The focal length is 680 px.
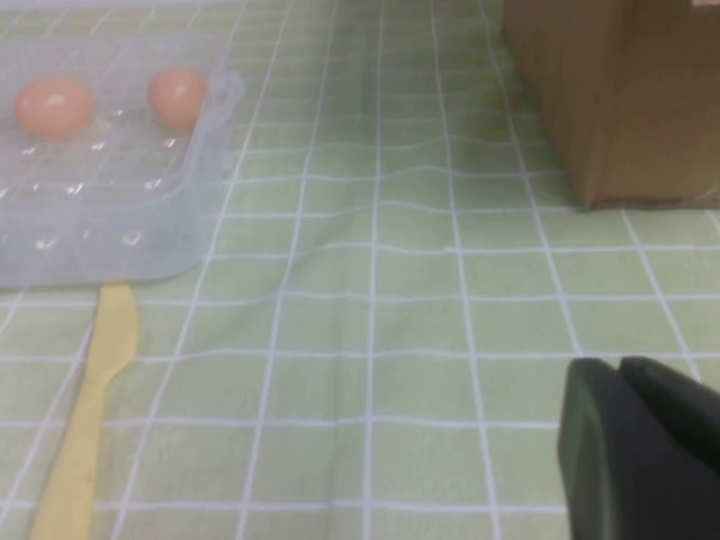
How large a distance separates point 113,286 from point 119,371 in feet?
0.215

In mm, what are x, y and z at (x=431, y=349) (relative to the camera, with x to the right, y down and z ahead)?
(39, 35, 327)

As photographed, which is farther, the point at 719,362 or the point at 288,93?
the point at 288,93

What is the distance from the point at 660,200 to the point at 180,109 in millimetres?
313

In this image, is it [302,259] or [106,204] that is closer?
[302,259]

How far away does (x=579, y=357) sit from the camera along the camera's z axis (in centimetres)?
31.7

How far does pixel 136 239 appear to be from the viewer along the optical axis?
357 millimetres

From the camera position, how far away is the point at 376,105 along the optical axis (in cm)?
53.1

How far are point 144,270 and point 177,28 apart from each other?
1.335 feet

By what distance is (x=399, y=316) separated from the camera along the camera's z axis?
345mm

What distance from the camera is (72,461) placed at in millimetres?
287

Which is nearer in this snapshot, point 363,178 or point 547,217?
point 547,217

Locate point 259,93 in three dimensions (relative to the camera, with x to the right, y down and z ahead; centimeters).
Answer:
(-7.5, -15.1, 56.0)

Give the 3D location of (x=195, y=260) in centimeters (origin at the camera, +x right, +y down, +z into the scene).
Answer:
(-8.9, -1.0, 38.9)

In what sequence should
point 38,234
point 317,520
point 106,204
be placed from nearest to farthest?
point 317,520 → point 38,234 → point 106,204

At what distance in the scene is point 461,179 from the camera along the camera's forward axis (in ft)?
1.448

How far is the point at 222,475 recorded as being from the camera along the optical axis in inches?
11.04

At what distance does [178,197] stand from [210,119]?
7.7cm

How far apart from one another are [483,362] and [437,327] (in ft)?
0.102

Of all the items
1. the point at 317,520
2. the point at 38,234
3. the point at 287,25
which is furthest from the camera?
the point at 287,25

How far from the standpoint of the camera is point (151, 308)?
14.29 inches

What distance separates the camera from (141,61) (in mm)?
501

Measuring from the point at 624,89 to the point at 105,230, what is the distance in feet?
0.898
